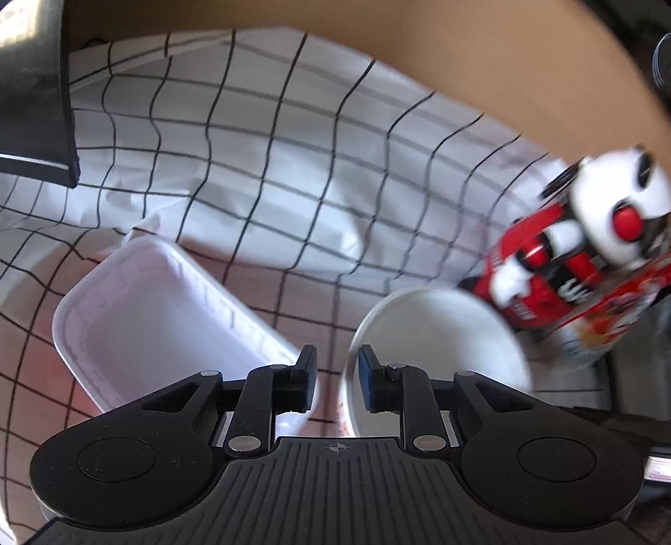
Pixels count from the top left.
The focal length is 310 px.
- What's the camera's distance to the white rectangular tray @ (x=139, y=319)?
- 7.9in
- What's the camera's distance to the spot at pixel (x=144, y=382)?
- 7.2in
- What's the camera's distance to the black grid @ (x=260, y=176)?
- 8.8in
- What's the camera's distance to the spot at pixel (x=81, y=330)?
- 6.5in
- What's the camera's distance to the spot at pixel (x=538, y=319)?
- 9.3in
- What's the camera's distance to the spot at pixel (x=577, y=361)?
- 10.7in
